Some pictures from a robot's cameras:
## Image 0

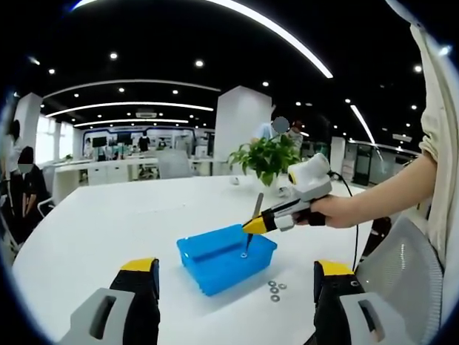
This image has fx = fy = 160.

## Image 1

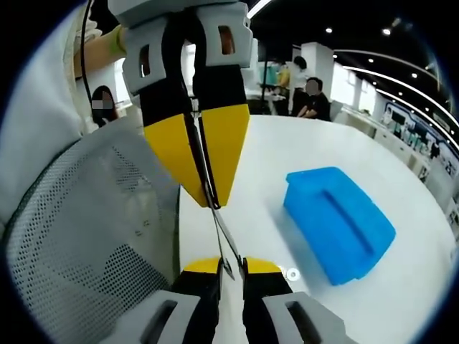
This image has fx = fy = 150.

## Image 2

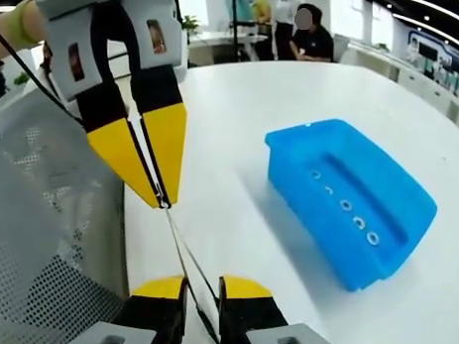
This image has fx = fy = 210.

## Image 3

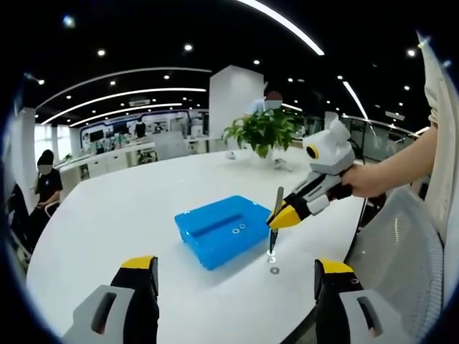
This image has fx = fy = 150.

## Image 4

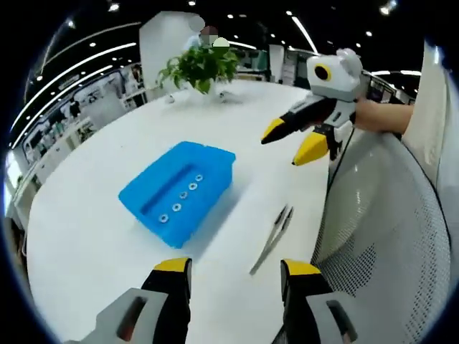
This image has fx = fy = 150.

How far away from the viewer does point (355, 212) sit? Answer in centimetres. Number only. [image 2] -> 19.2
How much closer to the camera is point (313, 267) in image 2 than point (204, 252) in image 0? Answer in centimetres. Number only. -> 15.1
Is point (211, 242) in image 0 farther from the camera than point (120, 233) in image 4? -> Yes
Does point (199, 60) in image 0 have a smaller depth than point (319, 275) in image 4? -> No
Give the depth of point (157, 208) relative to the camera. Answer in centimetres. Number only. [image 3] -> 40.0
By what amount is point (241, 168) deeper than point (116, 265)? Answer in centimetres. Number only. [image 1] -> 19.2
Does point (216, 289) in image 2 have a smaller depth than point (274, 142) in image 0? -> Yes
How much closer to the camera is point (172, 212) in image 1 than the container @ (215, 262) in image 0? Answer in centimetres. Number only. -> 5.7
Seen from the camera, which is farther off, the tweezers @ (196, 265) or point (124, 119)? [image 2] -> tweezers @ (196, 265)
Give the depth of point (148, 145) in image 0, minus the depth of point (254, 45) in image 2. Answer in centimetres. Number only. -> 283.9
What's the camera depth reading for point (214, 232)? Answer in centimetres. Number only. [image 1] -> 19.3
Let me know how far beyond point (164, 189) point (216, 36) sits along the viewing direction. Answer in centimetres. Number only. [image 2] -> 184.5
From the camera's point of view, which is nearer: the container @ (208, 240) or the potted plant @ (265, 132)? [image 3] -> container
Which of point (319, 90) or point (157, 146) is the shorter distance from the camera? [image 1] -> point (157, 146)
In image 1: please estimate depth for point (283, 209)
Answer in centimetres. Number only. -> 22.4
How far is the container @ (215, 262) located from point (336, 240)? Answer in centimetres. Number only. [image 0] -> 36.0
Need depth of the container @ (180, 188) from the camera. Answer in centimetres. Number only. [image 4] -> 25.9
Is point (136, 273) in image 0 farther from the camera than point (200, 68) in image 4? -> No
